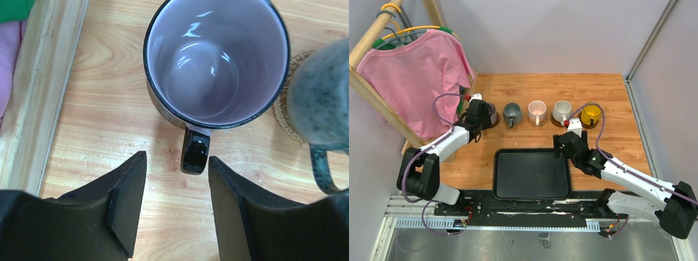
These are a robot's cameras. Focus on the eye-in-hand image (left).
Can you confirm the tan coaster seen at (286, 109) lies to the right of the end effector?
yes
Please estimate the fingertips' distance from the mauve cup seen at (215, 60). Use centimetres.
10.9
Along the direction of approach, how far does the tan coaster seen at (286, 109) lie ahead of the tips, in centimetres?
6.7
